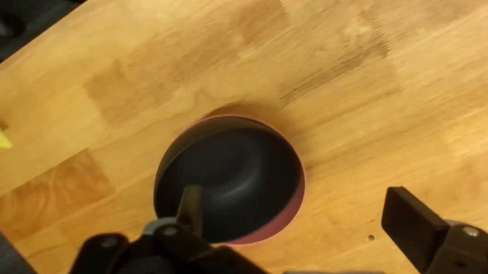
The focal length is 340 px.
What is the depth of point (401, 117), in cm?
41.2
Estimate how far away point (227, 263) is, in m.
0.091
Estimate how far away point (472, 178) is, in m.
0.429
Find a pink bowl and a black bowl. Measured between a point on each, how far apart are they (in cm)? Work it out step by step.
Pink bowl: at (286, 219), depth ~ 43.8 cm
Black bowl: at (233, 179), depth ~ 46.4 cm
Difference in the image plane ~ 8.4 cm
Depth difference = 46.4 - 43.8 = 2.6 cm
Total distance = sqrt(difference in the image plane**2 + depth difference**2) = sqrt(8.4**2 + 2.6**2) = 8.8 cm
